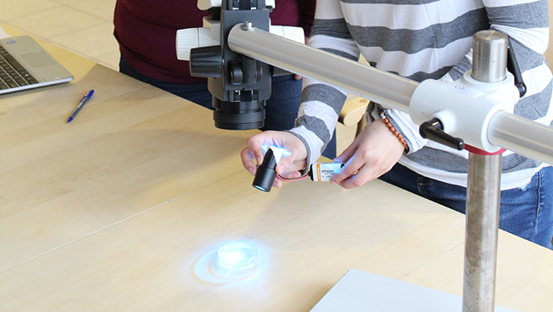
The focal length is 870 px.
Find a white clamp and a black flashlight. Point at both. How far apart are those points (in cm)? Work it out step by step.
White clamp: at (464, 106), depth ≈ 82.0 cm
Black flashlight: at (265, 172), depth ≈ 115.8 cm
Difference in the image plane ≈ 20.4 cm
Depth difference = 115.8 − 82.0 = 33.8 cm
Distance = √(difference in the image plane² + depth difference²) = √(20.4² + 33.8²) = 39.5 cm
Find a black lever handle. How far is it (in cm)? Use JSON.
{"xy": [515, 69], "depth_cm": 88.5}
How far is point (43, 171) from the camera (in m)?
1.459
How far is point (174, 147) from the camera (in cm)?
152.8
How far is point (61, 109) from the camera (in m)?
1.687
